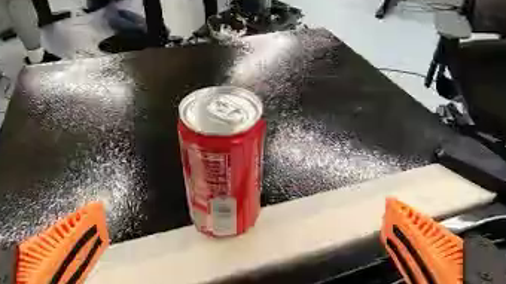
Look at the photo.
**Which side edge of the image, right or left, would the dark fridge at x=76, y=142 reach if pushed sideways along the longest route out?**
Right

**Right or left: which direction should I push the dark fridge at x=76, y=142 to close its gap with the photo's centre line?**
Right

